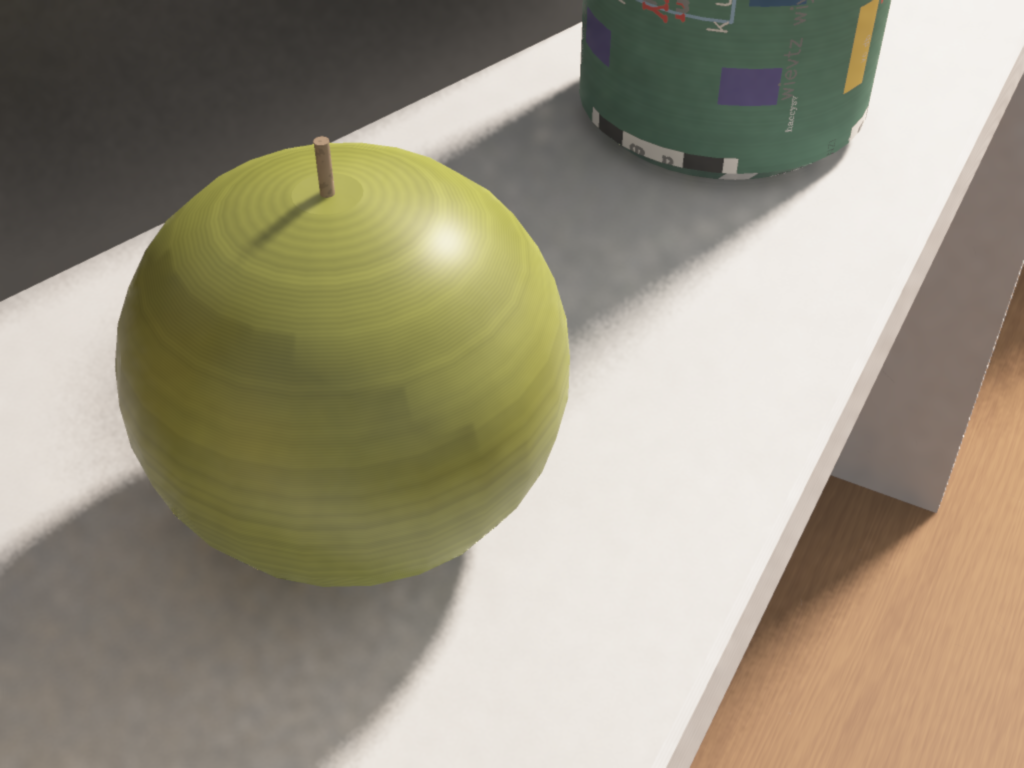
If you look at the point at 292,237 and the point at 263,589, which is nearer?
the point at 292,237

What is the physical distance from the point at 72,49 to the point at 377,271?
5.15 inches

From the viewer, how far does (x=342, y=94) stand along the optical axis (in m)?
0.358

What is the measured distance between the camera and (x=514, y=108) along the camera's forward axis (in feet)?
1.238

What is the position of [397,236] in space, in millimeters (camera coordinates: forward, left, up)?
(210, 19, 24)

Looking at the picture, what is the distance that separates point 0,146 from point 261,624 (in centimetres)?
12.9

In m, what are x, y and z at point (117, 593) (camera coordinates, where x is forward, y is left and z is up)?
(0.250, 0.076, -0.040)

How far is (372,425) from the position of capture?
203 millimetres

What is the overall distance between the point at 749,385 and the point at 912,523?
84.2cm

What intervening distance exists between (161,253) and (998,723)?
87.3cm

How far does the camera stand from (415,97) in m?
0.379

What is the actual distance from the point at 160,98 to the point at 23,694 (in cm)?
15.0

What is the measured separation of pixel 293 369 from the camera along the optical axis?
0.201 m

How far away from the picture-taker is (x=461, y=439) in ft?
0.687

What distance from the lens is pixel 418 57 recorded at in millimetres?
371

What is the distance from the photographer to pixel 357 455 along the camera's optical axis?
203mm

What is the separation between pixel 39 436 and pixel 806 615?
81.9 centimetres

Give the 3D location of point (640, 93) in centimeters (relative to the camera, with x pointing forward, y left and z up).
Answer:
(33.7, -3.3, 7.6)

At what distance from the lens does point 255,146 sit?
34.5cm

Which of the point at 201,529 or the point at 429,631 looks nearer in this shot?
the point at 201,529
